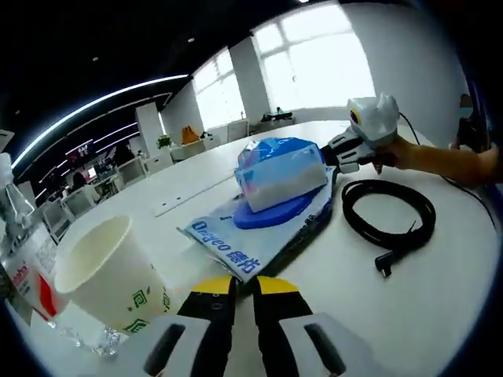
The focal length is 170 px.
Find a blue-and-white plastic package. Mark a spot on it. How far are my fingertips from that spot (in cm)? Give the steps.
Where the fingertips would meet: pixel (244, 264), depth ≈ 12.4 cm
Blue-and-white plastic package: pixel (278, 169), depth ≈ 17.7 cm
Ahead = object depth - fingertip depth = 17.7 - 12.4 = 5.3 cm
Right of the fingertips ≈ 3.6 cm
Down from the fingertips ≈ -8.4 cm
Straight-line distance = sqrt(ahead^2 + right^2 + down^2) = sqrt(5.3^2 + 3.6^2 + (-8.4)^2) = 10.6 cm
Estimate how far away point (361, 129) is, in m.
0.19
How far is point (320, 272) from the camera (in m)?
0.12
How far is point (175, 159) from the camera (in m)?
3.55
